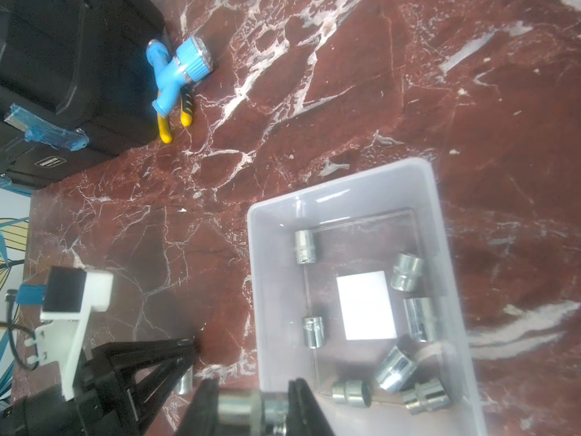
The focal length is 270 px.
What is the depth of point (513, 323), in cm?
16.4
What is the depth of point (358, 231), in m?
0.22
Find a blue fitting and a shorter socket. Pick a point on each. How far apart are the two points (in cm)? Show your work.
Blue fitting: at (181, 71), depth ≈ 30.9 cm
Shorter socket: at (350, 391), depth ≈ 19.5 cm
Gap across the image ≈ 31.6 cm
Depth gap = 30.9 − 19.5 = 11.4 cm
Distance = √(gap across the image² + depth gap²) = √(31.6² + 11.4²) = 33.6 cm
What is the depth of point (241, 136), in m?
0.29
